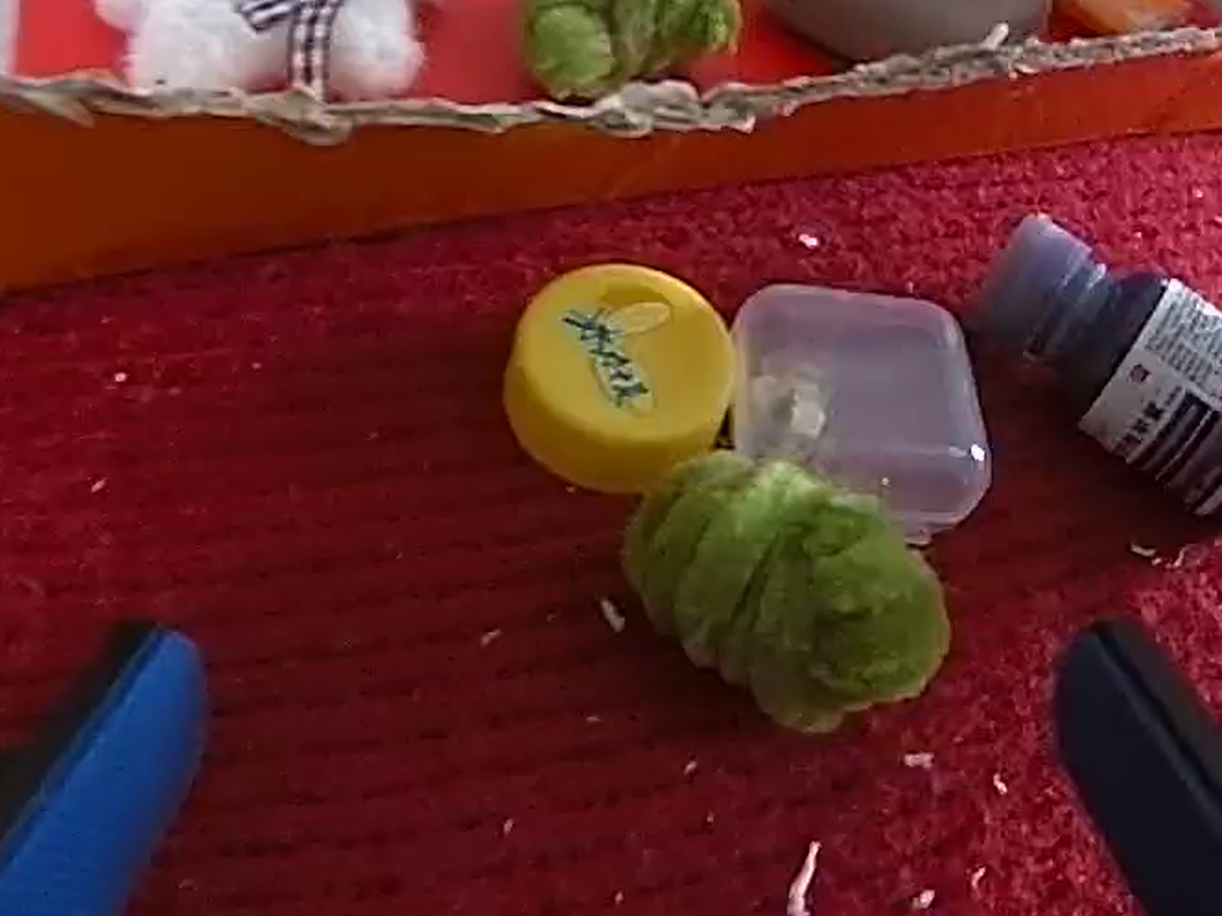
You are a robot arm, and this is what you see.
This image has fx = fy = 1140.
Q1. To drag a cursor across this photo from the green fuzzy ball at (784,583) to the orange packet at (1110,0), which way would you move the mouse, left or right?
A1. Right

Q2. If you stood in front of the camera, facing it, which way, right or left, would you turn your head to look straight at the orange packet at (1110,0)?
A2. Left

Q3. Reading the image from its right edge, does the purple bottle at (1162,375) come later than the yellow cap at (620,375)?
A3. No

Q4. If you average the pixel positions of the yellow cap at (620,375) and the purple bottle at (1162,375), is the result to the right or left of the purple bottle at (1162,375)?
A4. Left

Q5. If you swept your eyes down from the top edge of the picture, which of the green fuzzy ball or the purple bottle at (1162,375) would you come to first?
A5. The purple bottle

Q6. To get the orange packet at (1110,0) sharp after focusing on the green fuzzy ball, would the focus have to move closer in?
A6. No

